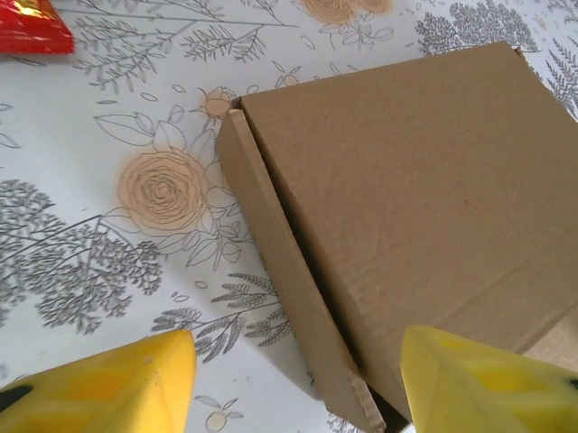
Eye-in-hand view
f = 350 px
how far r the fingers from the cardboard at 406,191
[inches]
Approximately 3.4 inches.
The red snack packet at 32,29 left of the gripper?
Yes.
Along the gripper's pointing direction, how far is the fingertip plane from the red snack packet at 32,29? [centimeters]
Approximately 9.3 centimeters.
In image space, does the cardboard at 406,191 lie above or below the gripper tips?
Above.
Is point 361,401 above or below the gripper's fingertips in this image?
Below.
